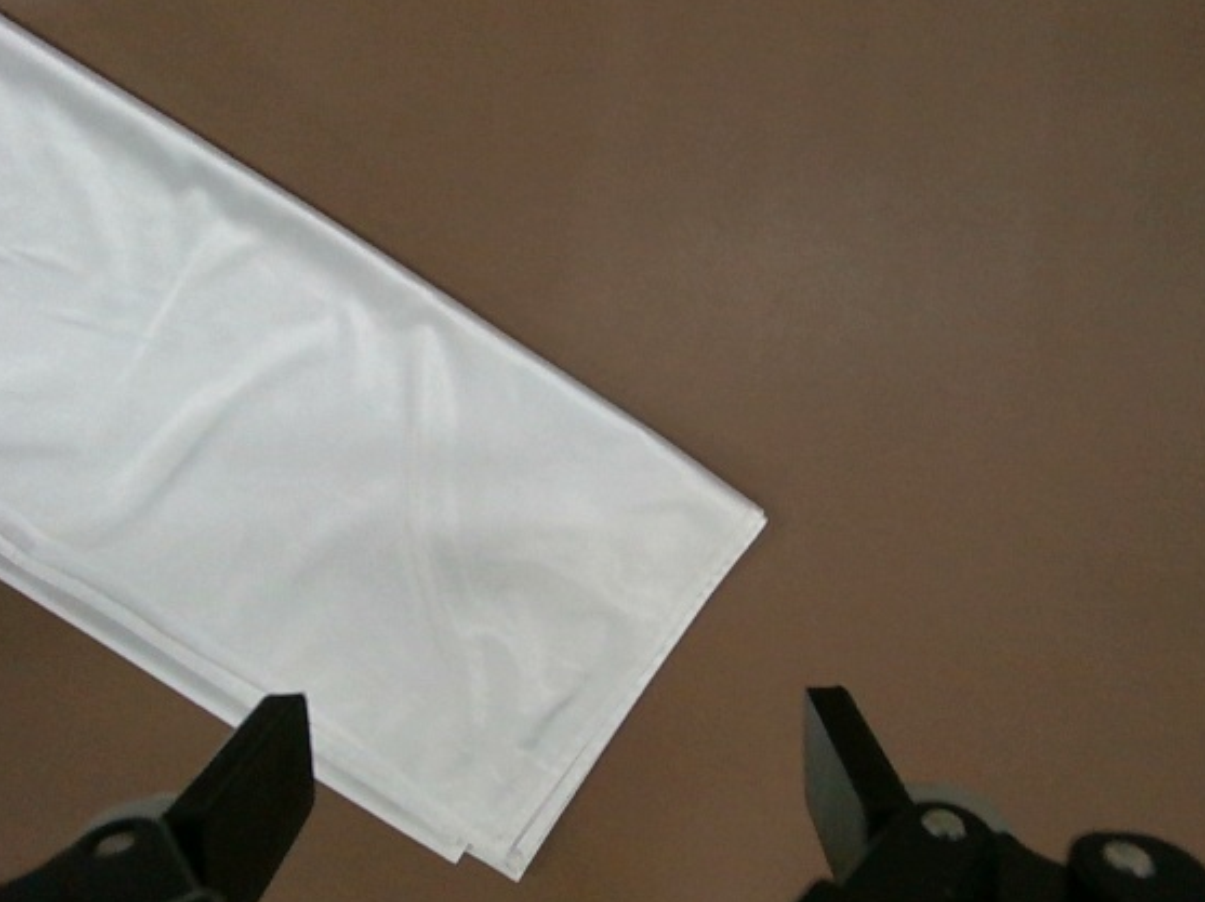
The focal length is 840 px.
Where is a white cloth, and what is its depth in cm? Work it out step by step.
Position in the image: (213, 431)
Edge pixels: (95, 635), (348, 234)
Apparent size = √((348 - 95)² + (635 - 234)²) = 474 px
True size ≈ 35.4 cm
Distance from the camera = focal length · true size / apparent size = 840 · 35.4 / 474 = 62.7 cm
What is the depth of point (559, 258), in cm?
60.5
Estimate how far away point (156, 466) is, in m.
0.614
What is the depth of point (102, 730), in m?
0.625
